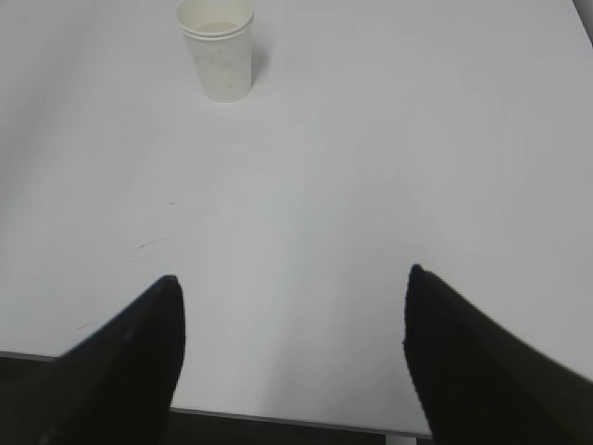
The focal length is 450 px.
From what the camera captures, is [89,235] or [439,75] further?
[439,75]

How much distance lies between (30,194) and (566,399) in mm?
438

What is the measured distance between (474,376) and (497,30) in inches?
21.82

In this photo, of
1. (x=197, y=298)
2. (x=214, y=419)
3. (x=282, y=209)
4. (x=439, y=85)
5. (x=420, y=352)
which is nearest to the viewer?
(x=420, y=352)

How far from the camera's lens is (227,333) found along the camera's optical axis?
33.1 cm

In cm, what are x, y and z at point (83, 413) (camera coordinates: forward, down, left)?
(6.7, 3.0, 3.1)

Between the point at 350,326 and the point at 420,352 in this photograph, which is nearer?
the point at 420,352

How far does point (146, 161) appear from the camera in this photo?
0.427 m

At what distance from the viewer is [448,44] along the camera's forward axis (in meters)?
0.527

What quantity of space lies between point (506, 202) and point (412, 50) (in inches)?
8.66

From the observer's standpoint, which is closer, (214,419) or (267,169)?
(214,419)

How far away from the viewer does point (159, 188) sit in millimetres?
409

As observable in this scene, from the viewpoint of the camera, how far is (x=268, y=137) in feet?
1.461

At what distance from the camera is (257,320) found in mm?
336

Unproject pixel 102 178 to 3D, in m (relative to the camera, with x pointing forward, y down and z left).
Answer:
(0.415, -0.025, 0.178)

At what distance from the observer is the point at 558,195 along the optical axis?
40.1 cm

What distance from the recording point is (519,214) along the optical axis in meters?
0.389

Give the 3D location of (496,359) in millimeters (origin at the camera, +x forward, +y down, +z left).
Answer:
(78, 26, -33)

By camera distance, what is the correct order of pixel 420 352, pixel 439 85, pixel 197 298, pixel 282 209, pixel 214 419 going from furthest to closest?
1. pixel 439 85
2. pixel 282 209
3. pixel 197 298
4. pixel 214 419
5. pixel 420 352

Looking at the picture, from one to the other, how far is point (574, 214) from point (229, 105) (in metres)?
0.337

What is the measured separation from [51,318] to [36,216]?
0.326 feet

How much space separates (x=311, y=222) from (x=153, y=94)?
232 millimetres

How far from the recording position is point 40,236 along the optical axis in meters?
0.380
